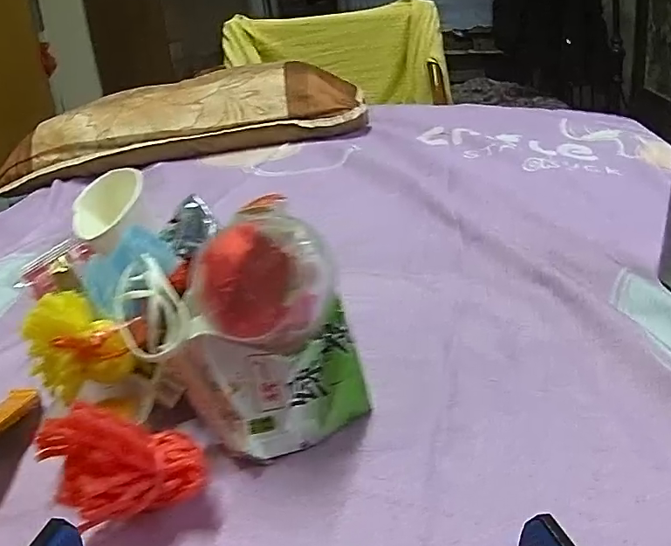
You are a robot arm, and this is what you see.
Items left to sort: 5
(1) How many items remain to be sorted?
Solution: There are 5 items left to sort.
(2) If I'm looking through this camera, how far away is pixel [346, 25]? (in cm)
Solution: From where the picture was taken, pixel [346, 25] is about 133.7cm away.
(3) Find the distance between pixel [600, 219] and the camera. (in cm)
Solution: From the viewpoint of this photo, pixel [600, 219] is 42.3cm away.
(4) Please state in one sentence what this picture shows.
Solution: The picture shows a collection of small, colorful household items gathered on a bed in an indoor room.
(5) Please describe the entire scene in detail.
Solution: A bed covered with a light purple sheet fills most of the view, with a pile of assorted small items on its left side, including a white cup, bundles of red and yellow strands, and a green and white package. A patterned pillow rests near the far edge of the bed. Behind the bed, a yellow cloth is draped over what appears to be a chair, and the room beyond is dim.
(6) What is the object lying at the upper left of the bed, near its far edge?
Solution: A brown and tan pillow
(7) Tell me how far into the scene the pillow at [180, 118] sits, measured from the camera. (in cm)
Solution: From where the picture was taken, the pillow at [180, 118] is about 75.5cm away.
